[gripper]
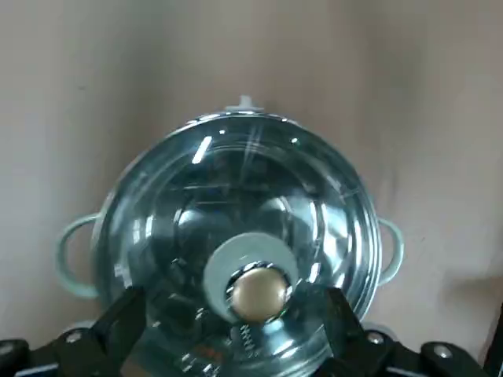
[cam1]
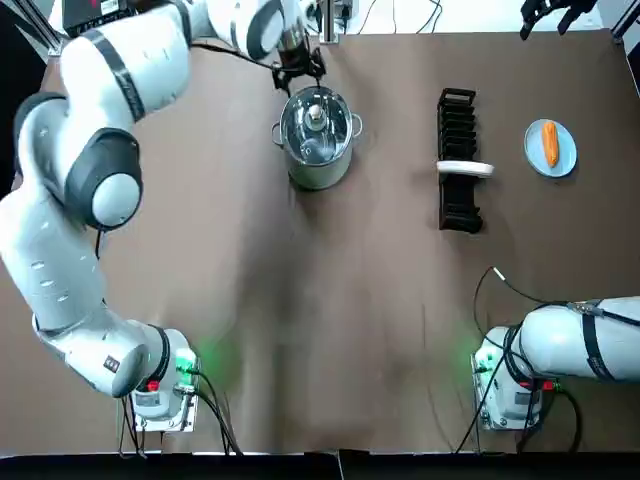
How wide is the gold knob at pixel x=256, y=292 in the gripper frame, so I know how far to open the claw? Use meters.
0.036
